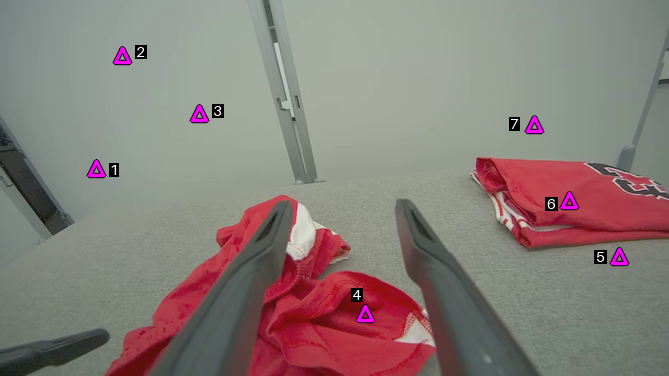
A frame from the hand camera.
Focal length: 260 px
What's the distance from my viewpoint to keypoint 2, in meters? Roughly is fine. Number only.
0.71
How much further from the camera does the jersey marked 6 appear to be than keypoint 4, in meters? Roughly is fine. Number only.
0.07
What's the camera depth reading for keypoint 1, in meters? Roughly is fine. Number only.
0.89
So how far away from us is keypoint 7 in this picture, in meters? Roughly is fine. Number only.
0.71
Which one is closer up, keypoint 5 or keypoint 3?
keypoint 5
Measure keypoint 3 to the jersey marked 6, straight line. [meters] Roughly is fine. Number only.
0.87
